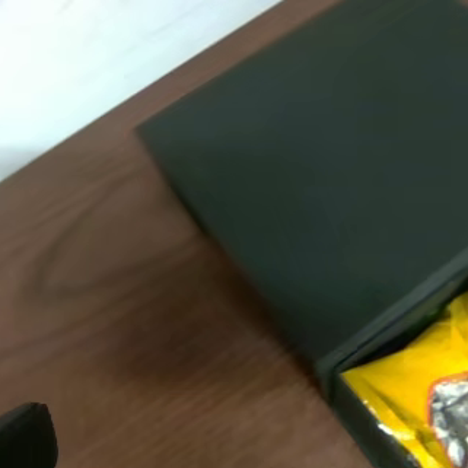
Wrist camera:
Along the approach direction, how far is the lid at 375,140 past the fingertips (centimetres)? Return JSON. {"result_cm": 17.3}
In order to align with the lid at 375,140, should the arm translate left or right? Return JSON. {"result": "right"}
